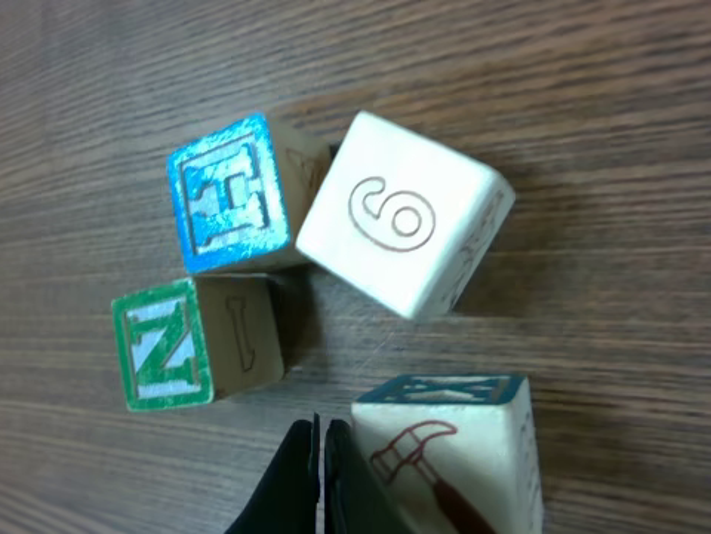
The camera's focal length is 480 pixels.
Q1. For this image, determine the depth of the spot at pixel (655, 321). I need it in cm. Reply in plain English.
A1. From where the picture was taken, the spot at pixel (655, 321) is about 9.9 cm away.

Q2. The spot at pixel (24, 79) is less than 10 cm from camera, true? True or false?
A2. false

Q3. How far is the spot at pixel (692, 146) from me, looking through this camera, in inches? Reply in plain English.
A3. From the lens, the spot at pixel (692, 146) is about 3.8 in away.

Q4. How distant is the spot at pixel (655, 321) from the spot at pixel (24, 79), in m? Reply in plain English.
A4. The Euclidean distance from the spot at pixel (24, 79) to the spot at pixel (655, 321) measures 0.232 m.

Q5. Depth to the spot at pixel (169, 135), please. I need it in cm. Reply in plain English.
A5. Looking through the camera, the spot at pixel (169, 135) is about 15.2 cm away.

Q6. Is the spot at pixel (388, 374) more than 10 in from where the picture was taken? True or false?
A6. false

